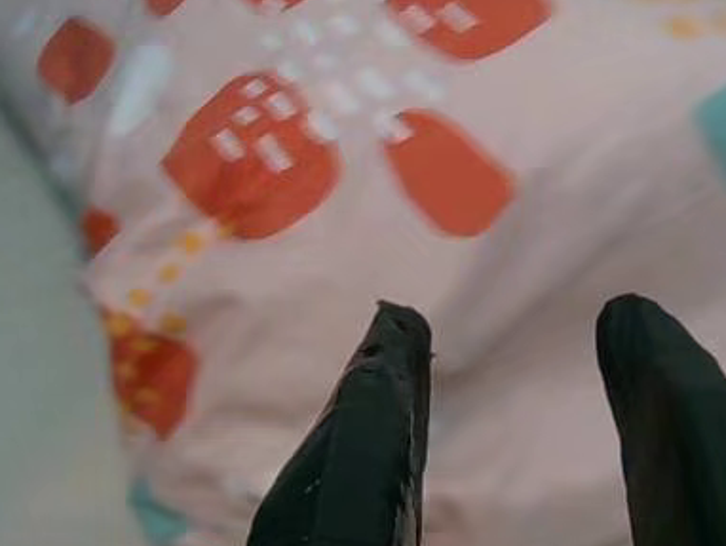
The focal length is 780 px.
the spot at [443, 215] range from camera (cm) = 30.7
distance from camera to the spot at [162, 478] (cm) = 34.4
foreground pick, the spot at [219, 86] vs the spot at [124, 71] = spot at [219, 86]
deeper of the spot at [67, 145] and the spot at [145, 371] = spot at [67, 145]
